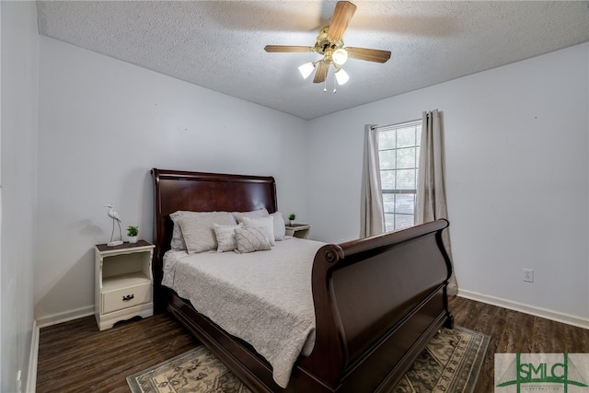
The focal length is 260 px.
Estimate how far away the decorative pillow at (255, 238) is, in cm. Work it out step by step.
Edges: (235, 241), (269, 241)
Real span ~ 35.5 cm
Apparent span = 269 - 235 = 34 px
Distance from the camera = focal length * real span / apparent span = 260 * 35.5 / 34 = 271.5 cm
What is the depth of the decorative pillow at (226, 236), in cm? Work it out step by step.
Edges: (212, 227), (240, 227)
Real span ~ 28.7 cm
Apparent span = 240 - 212 = 28 px
Distance from the camera = focal length * real span / apparent span = 260 * 28.7 / 28 = 266.5 cm
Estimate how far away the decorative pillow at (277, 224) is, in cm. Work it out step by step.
Edges: (275, 212), (281, 240)
Real span ~ 37.5 cm
Apparent span = sqrt((281 - 275)**2 + (240 - 212)**2) = 29 px
Distance from the camera = focal length * real span / apparent span = 260 * 37.5 / 29 = 336.2 cm
